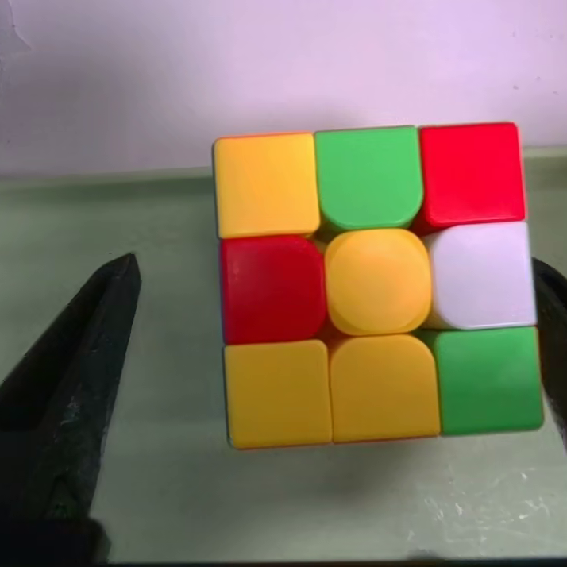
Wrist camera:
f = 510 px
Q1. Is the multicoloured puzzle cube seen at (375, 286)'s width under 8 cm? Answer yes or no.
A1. yes

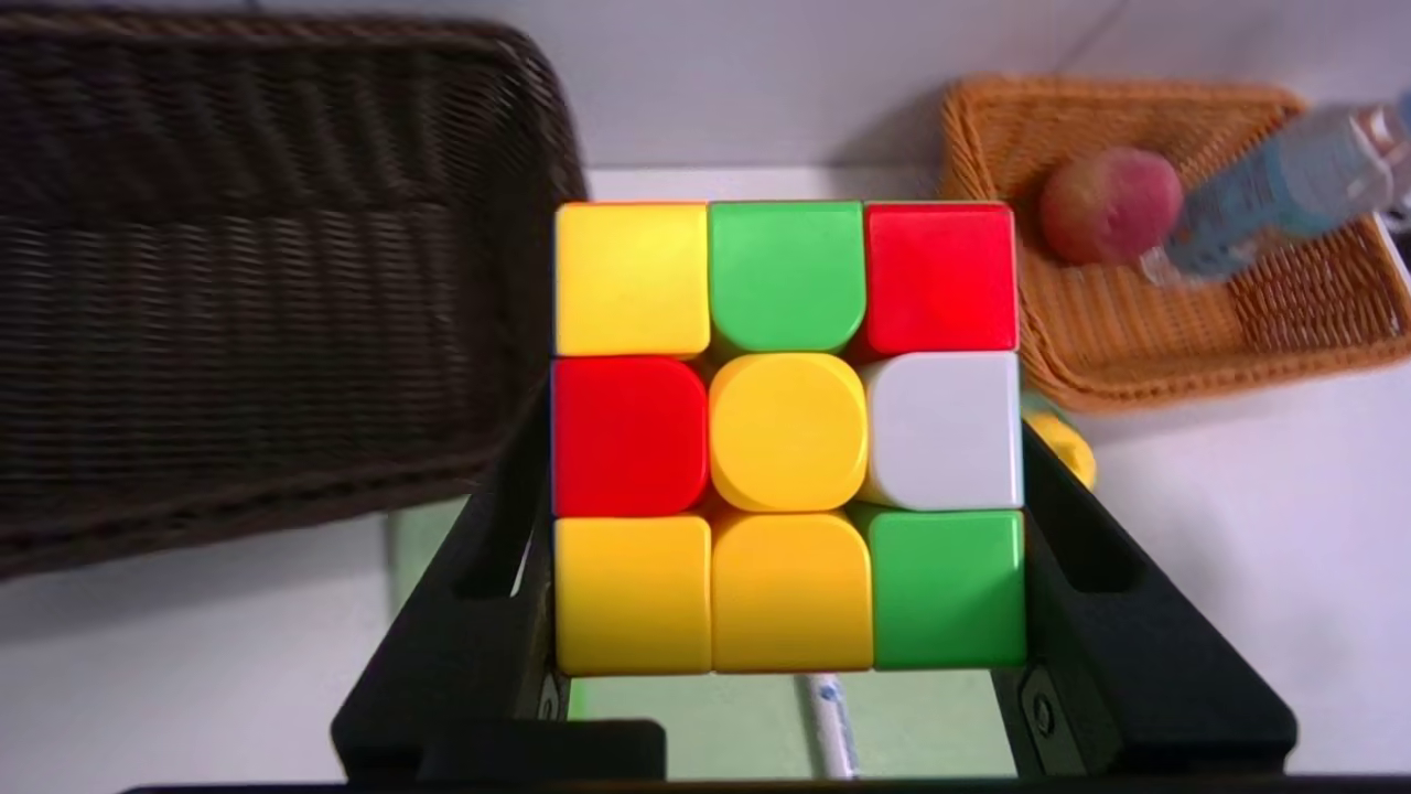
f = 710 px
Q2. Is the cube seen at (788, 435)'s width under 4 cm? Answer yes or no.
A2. yes

